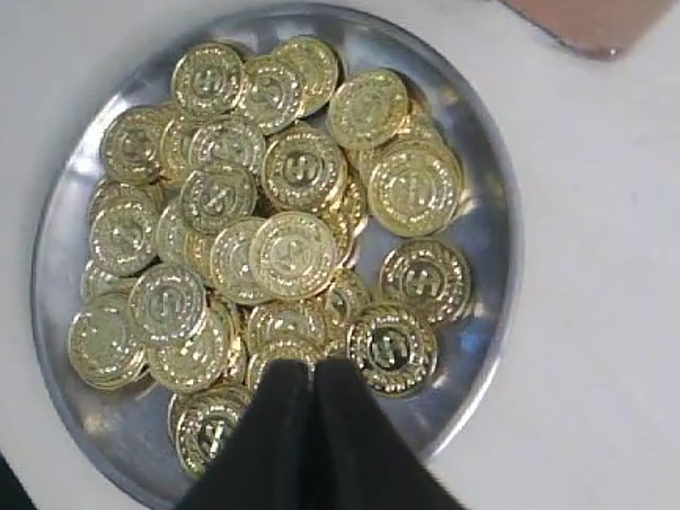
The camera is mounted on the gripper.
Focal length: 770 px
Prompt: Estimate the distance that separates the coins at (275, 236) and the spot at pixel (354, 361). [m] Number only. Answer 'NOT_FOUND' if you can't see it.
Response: 0.057

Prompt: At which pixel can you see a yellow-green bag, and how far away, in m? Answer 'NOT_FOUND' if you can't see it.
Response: NOT_FOUND

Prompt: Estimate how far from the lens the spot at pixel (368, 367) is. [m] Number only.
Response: 0.280

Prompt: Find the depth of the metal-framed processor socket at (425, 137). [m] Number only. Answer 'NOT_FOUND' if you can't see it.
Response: NOT_FOUND

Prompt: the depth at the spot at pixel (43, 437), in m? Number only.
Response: 0.324

